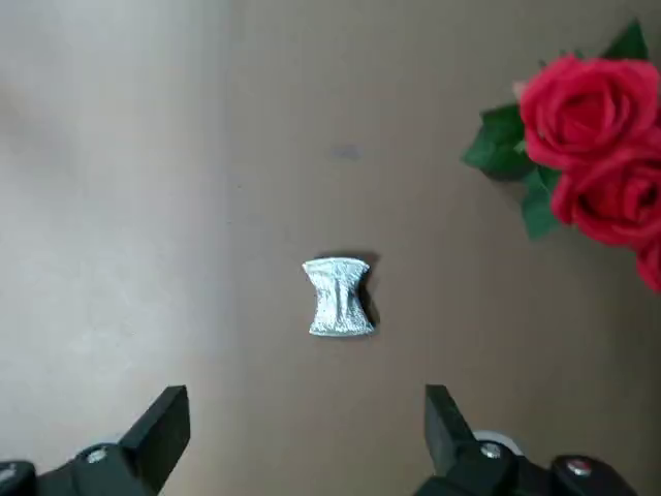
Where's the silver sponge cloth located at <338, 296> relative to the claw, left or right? Right.
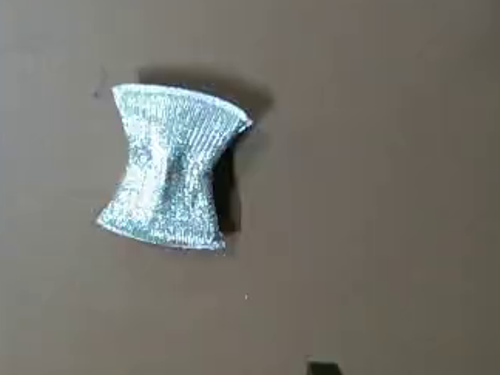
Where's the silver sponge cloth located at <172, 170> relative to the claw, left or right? Right.
